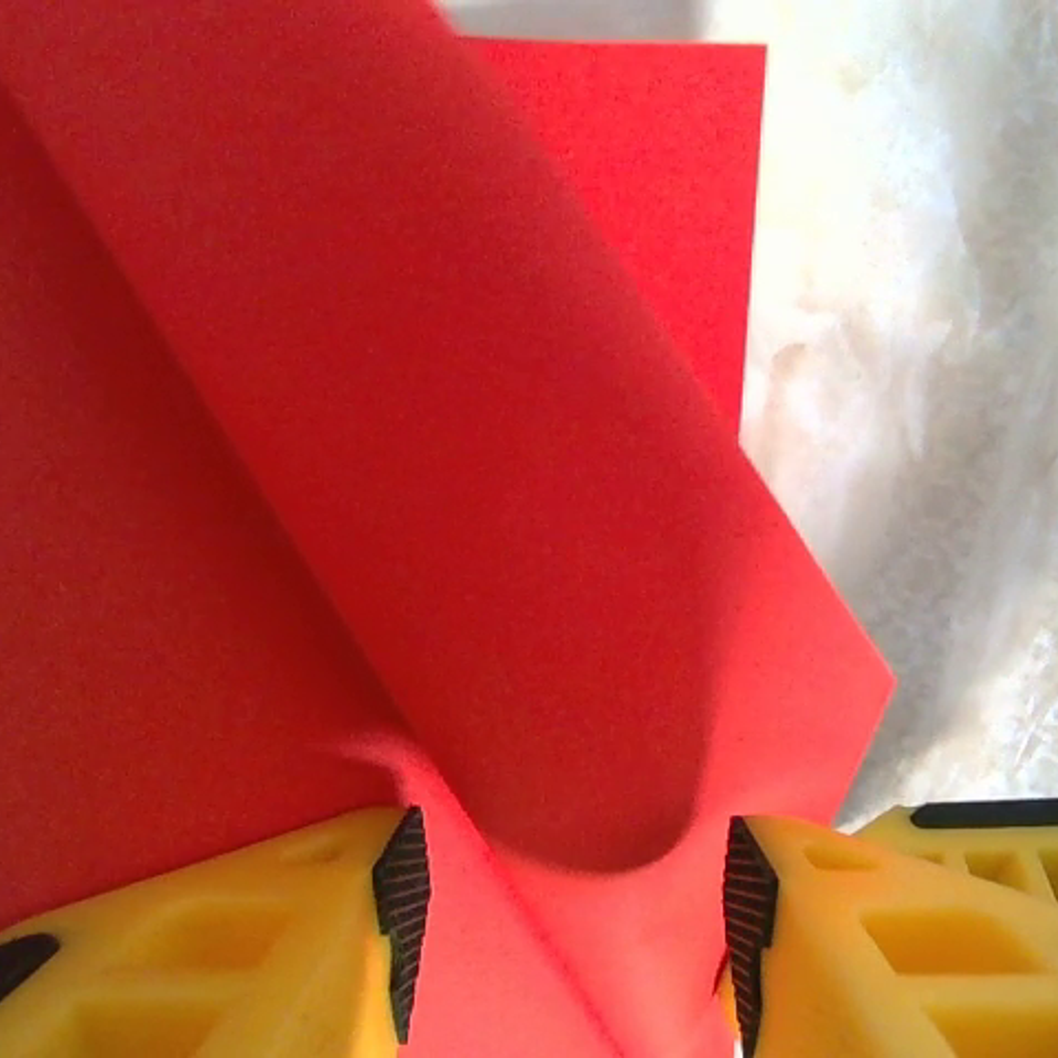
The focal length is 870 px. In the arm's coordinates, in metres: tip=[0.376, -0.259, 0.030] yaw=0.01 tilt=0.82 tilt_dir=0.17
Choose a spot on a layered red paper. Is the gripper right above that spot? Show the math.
Layered red paper: at (316, 486)
Spot straight below the gripper: (559, 842)
Gap right in the image: about -0.021 m
Gap up in the image: about 0.044 m
Image right, in the arm's axes = (cos(yaw), sin(yaw)) = (cos(0.01), sin(0.01)) = (1.000, 0.010)
Image up, in the arm's axes = (-sin(yaw), cos(yaw)) = (-0.010, 1.000)
Move = gap right * image right + gap up * image up = -0.021 * (1.000, 0.010) + 0.044 * (-0.010, 1.000) = (-0.021, 0.044) m
Goal = tip + move = (0.376, -0.259) + (-0.021, 0.044) = (0.355, -0.215) m
Length of the move = sqrt((-0.021)^2 + 0.044^2) = 0.049 m
Lined up (within 0.02 m)? 0.049 >= 0.02, so no
